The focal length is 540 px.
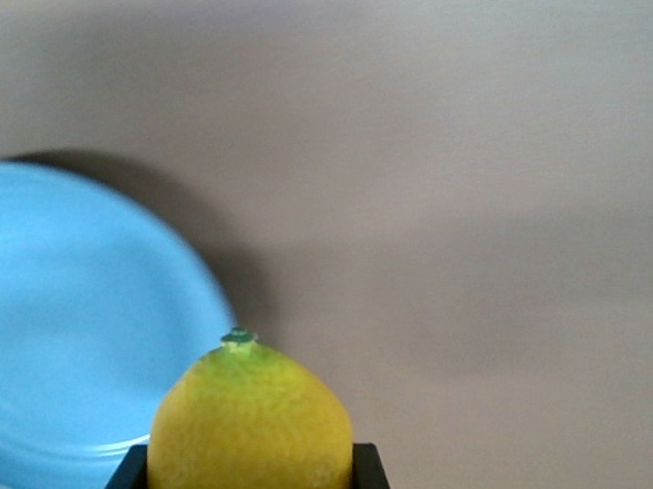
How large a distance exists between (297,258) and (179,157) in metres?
0.075

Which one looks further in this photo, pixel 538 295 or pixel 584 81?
pixel 538 295

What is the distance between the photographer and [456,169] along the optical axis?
253 mm

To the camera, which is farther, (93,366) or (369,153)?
(93,366)

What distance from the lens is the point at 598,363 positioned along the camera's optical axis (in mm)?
294

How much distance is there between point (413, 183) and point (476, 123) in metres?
0.037

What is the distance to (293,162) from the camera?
251 mm

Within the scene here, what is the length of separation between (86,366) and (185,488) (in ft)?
0.603

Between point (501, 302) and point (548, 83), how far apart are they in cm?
10.7

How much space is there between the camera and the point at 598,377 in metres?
0.297

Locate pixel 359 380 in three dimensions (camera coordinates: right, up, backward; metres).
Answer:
(0.018, -0.076, -0.299)

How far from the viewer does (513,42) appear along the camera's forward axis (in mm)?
232

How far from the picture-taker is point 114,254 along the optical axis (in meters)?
0.258

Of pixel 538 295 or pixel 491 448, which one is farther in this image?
pixel 491 448

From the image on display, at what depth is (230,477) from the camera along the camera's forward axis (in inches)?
4.96

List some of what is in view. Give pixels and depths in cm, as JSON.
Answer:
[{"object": "blue plate", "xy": [36, 323], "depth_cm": 27.3}]

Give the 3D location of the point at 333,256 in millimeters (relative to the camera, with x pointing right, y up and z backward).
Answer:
(3, -6, -270)

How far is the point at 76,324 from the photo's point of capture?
27.4 cm
